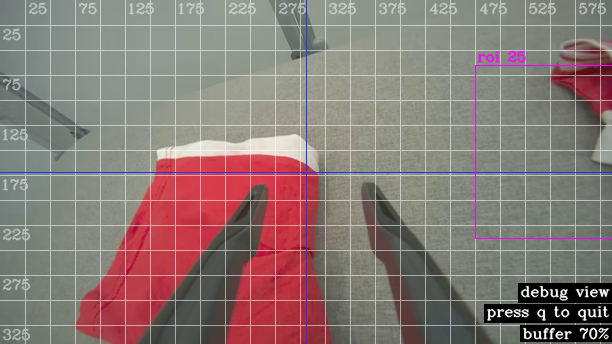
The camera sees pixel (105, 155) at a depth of 0.369 m.
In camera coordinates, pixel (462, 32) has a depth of 0.227 m.
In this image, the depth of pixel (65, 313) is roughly 0.224 m.
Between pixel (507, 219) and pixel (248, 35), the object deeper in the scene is pixel (248, 35).
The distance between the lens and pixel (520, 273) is 0.121 m.
